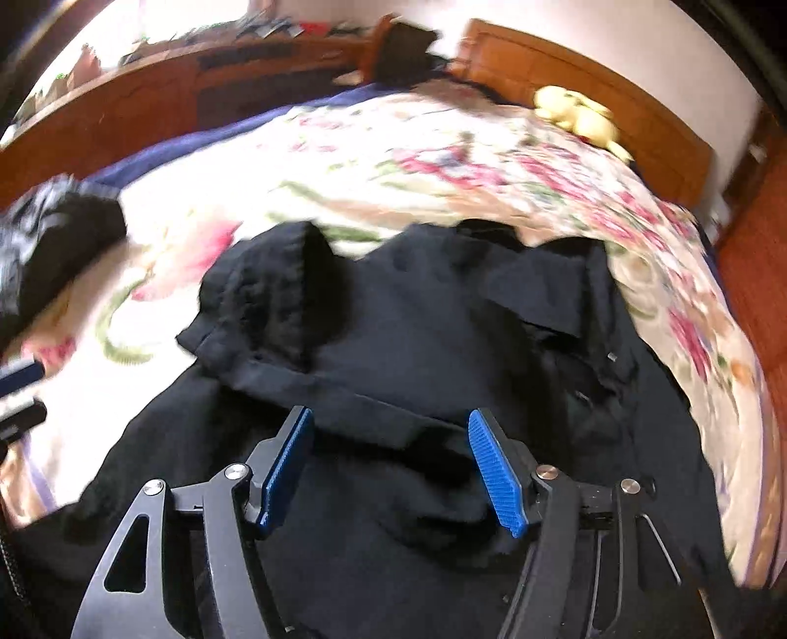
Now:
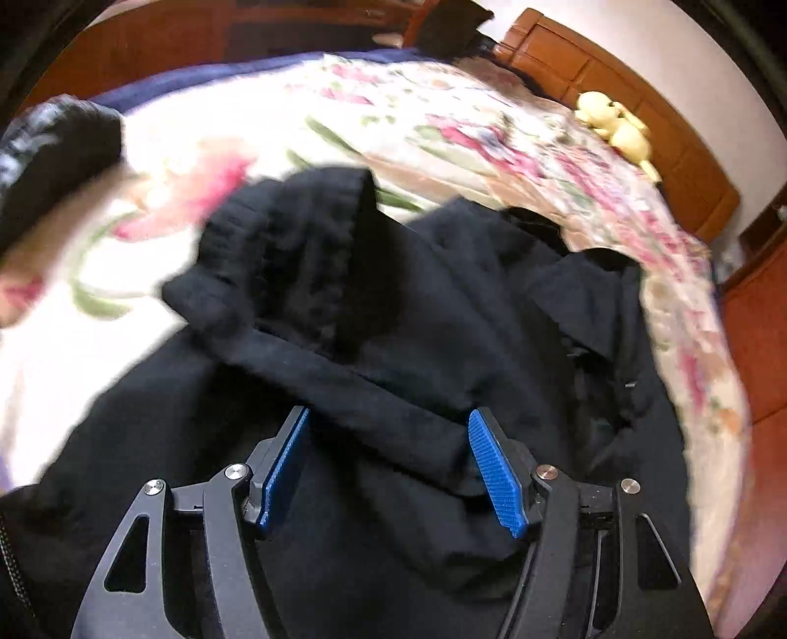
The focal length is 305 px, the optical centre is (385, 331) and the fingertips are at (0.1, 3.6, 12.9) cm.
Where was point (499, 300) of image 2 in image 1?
[457, 305]
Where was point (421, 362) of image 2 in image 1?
[385, 363]
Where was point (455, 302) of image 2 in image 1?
[416, 313]
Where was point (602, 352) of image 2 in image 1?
[569, 332]
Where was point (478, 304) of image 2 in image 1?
[438, 312]
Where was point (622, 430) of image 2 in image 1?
[607, 400]
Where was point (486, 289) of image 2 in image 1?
[444, 298]
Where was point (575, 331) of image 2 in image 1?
[538, 317]
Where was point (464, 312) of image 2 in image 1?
[425, 320]
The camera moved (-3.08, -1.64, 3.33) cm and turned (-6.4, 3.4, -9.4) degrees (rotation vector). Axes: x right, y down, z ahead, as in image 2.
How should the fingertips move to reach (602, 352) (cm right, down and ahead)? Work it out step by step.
Same point in image 1: (569, 332)
Lens distortion: too large to triangulate
Estimated depth ≈ 18.4 cm
Right of the camera ≈ 16.1 cm
Down from the camera ≈ 1.5 cm
From the fingertips = (right, down, depth) - fingertips = (16.1, 1.5, 18.4) - (0.1, 3.6, 12.9) = (16.0, -2.1, 5.5) cm
Between the fingers? no
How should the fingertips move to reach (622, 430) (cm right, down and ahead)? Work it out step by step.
Same point in image 1: (607, 400)
Lens distortion: too large to triangulate
Estimated depth ≈ 17.3 cm
Right of the camera ≈ 18.4 cm
Down from the camera ≈ 7.7 cm
From the fingertips = (right, down, depth) - fingertips = (18.4, 7.7, 17.3) - (0.1, 3.6, 12.9) = (18.3, 4.1, 4.4) cm
Between the fingers? no
